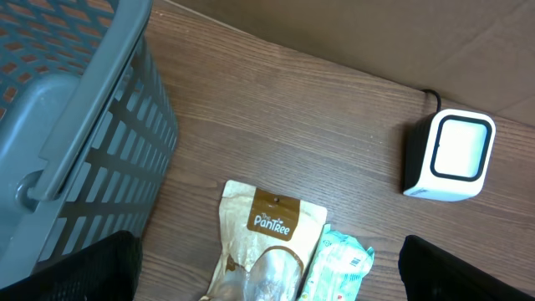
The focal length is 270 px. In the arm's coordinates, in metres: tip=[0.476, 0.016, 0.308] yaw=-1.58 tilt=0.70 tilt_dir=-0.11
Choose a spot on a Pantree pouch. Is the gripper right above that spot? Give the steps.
Pantree pouch: at (272, 222)
Where the gripper would land: (249, 226)
Offset right in the image ≈ 0.031 m
Offset up in the image ≈ 0.004 m
Image right, in the arm's axes = (cos(yaw), sin(yaw)) = (cos(-1.58), sin(-1.58)) = (-0.009, -1.000)
Image up, in the arm's axes = (-sin(yaw), cos(yaw)) = (1.000, -0.009)
Move = offset right * image right + offset up * image up = 0.031 * (-0.009, -1.000) + 0.004 * (1.000, -0.009) = (0.004, -0.031) m
Goal = tip + move = (0.476, 0.016) + (0.004, -0.031) = (0.480, -0.015) m
Length of the move = sqrt(0.004^2 + (-0.031)^2) = 0.031 m
Lined up (within 0.02 m)? 0.031 >= 0.02, so no
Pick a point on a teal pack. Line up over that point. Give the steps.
Teal pack: at (343, 262)
Where the gripper would land: (249, 226)
Offset right in the image ≈ 0.131 m
Offset up in the image ≈ -0.048 m
Image right, in the arm's axes = (cos(yaw), sin(yaw)) = (cos(-1.58), sin(-1.58)) = (-0.009, -1.000)
Image up, in the arm's axes = (-sin(yaw), cos(yaw)) = (1.000, -0.009)
Move = offset right * image right + offset up * image up = 0.131 * (-0.009, -1.000) + (-0.048) * (1.000, -0.009) = (-0.049, -0.131) m
Goal = tip + move = (0.476, 0.016) + (-0.049, -0.131) = (0.427, -0.115) m
Length of the move = sqrt((-0.049)^2 + (-0.131)^2) = 0.140 m
Lined up already (within 0.02 m)? 0.140 >= 0.02, so no
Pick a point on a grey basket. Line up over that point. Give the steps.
Grey basket: at (89, 126)
Where the gripper would land: (249, 226)
Offset right in the image ≈ -0.094 m
Offset up in the image ≈ 0.058 m
Image right, in the arm's axes = (cos(yaw), sin(yaw)) = (cos(-1.58), sin(-1.58)) = (-0.009, -1.000)
Image up, in the arm's axes = (-sin(yaw), cos(yaw)) = (1.000, -0.009)
Move = offset right * image right + offset up * image up = -0.094 * (-0.009, -1.000) + 0.058 * (1.000, -0.009) = (0.059, 0.093) m
Goal = tip + move = (0.476, 0.016) + (0.059, 0.093) = (0.535, 0.109) m
Length of the move = sqrt(0.059^2 + 0.093^2) = 0.110 m
Lined up already (within 0.02 m)? 0.110 >= 0.02, so no
